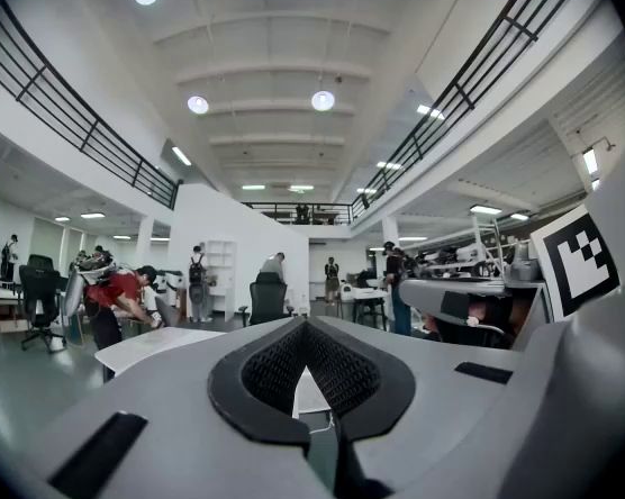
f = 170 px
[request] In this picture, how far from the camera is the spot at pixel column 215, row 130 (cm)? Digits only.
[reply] 445.3
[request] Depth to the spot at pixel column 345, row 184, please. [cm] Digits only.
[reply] 647.6
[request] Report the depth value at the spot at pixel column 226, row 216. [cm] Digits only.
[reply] 388.8
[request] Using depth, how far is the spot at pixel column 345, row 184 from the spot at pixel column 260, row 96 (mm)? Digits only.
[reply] 4379
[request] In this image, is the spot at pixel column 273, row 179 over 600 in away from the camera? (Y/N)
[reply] N
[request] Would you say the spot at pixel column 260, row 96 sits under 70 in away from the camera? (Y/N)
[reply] N
